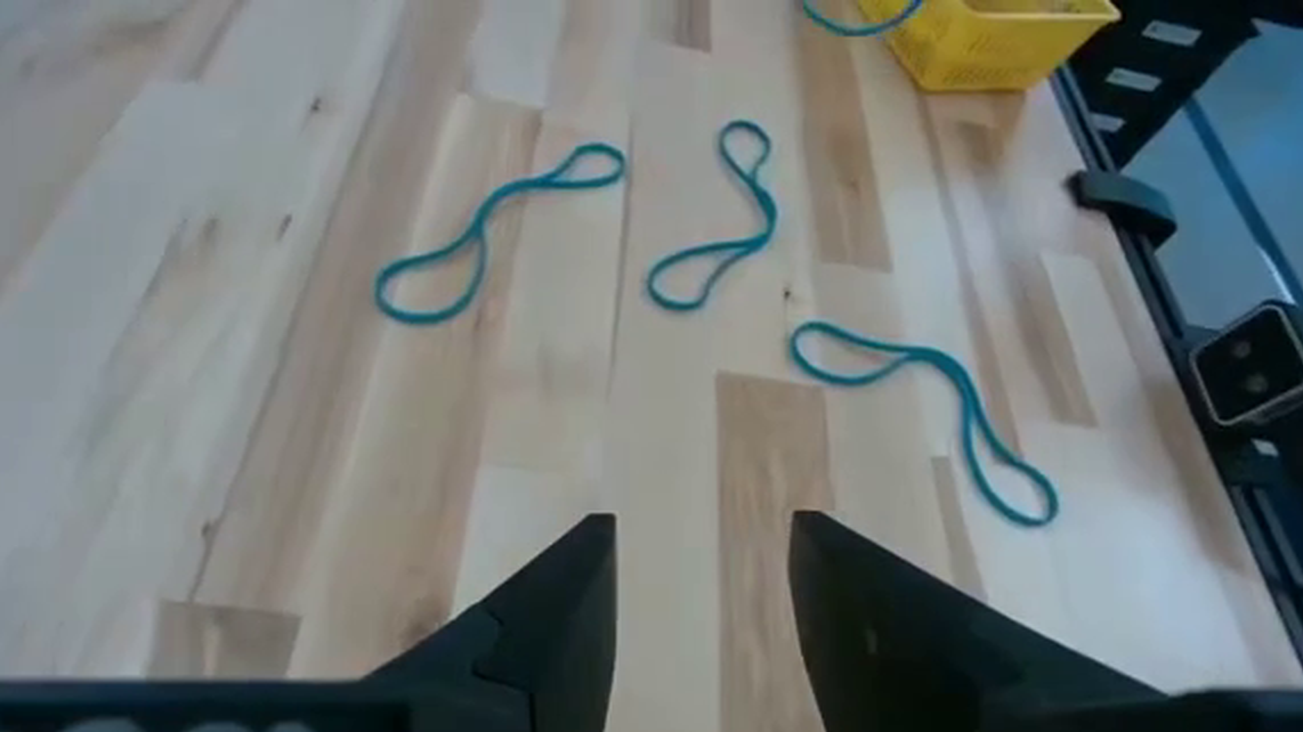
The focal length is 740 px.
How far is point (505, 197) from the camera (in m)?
0.332
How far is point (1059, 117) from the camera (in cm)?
46.2
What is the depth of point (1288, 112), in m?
2.056
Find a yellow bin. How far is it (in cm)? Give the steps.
Position in the image: (986, 44)
Opposite edges: (891, 45), (1078, 45)
Span in pixels = 1078 - 891 = 187 px
Physical span: about 10.5 cm
Depth = focal length * physical span / span in pixels = 740 * 10.5 / 187 = 41.6 cm
